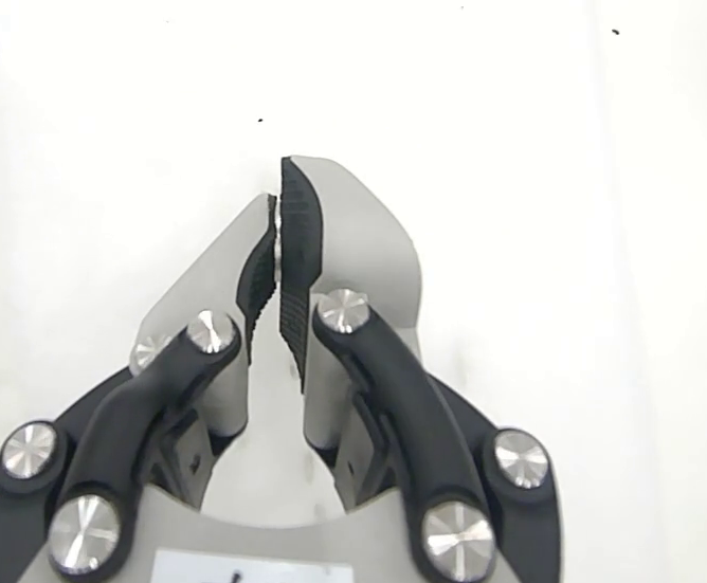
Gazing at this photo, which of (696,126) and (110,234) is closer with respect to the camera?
(110,234)

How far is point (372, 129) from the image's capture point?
9.41 inches

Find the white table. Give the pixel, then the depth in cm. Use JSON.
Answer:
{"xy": [311, 8], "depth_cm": 25.0}

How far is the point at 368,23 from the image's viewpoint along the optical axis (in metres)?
0.26

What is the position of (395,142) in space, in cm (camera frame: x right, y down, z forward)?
(2.3, -7.2, 24.0)

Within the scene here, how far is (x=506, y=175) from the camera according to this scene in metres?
0.25

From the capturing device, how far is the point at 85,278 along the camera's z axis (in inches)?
7.52

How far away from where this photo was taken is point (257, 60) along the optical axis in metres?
0.23

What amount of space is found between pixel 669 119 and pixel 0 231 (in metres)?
0.34

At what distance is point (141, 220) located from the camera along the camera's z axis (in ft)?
0.66

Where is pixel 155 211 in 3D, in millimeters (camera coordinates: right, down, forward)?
(-81, -34, 204)

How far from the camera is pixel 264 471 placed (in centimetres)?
19.3

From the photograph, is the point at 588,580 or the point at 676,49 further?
the point at 676,49

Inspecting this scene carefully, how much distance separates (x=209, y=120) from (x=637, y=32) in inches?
10.05

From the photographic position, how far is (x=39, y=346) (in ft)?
0.60

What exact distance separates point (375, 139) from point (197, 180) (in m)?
0.09

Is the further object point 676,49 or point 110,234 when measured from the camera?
point 676,49

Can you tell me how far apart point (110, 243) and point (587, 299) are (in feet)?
0.68
